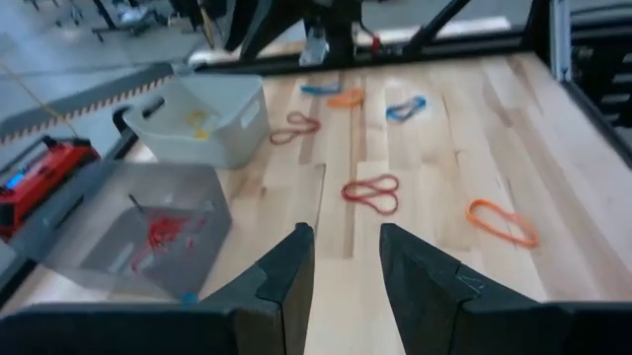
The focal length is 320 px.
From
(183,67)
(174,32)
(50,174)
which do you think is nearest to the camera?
(183,67)

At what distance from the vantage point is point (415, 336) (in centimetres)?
7.7

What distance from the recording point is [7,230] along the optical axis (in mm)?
1310

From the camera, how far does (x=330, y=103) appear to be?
0.572 meters

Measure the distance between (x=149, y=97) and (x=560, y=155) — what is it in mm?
617

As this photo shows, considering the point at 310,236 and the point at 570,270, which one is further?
the point at 570,270

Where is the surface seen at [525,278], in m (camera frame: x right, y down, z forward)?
(0.196, 0.093, 0.300)

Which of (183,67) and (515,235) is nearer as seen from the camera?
(515,235)

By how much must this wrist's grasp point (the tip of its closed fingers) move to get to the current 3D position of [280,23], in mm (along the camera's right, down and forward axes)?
(-47, -174, 204)

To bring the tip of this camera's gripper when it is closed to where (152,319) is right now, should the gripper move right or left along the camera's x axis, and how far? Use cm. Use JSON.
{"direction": "left", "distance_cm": 2.8}

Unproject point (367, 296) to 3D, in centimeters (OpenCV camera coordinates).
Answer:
(4.8, 11.4, 31.4)

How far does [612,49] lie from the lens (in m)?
0.561

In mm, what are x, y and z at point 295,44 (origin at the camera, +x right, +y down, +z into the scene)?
(-55, -325, 763)

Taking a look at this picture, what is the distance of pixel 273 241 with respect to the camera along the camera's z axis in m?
0.380

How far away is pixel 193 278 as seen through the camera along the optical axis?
33.4cm

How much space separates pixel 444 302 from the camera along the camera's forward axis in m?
0.062

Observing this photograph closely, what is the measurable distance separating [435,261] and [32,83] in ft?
15.192

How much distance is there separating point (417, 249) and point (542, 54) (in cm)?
66.0

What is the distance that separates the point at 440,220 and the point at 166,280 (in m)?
0.296

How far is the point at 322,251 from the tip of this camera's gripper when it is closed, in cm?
25.5

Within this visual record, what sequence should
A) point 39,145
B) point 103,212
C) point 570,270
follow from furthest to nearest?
1. point 39,145
2. point 103,212
3. point 570,270

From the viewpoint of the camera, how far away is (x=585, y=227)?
1.074ft

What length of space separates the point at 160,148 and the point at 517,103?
56.2 cm

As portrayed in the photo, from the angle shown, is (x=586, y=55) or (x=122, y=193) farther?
(x=586, y=55)

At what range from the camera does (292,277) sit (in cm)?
6.8

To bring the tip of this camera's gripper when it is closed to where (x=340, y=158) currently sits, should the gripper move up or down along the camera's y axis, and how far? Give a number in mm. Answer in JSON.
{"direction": "up", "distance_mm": 51}
